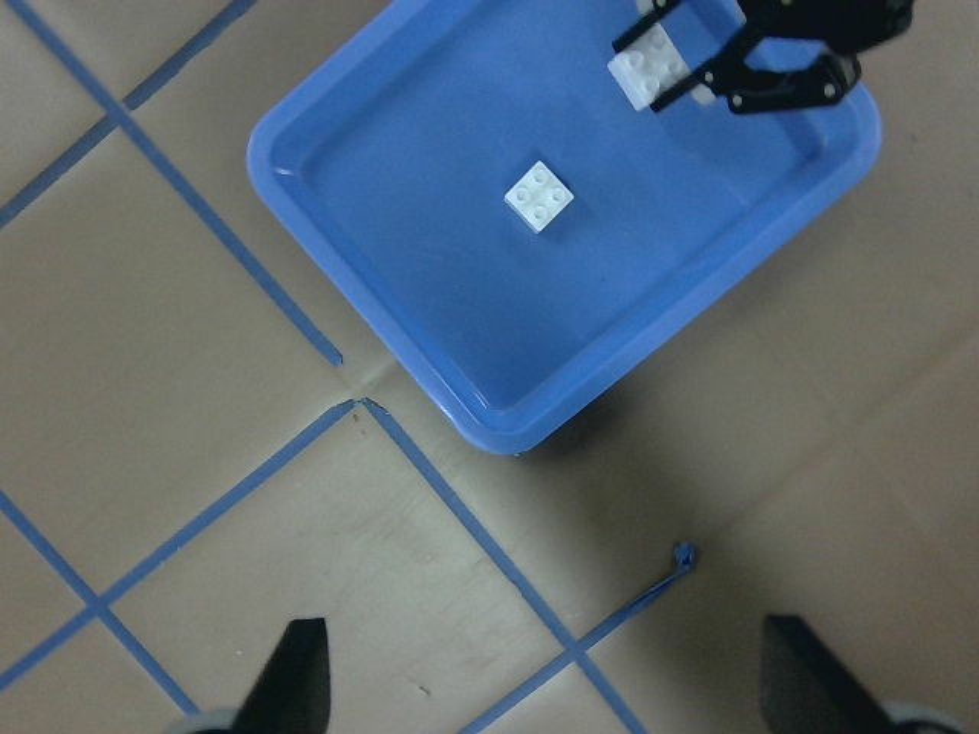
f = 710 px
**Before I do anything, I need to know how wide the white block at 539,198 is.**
34 millimetres

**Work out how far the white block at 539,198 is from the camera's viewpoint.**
457 millimetres

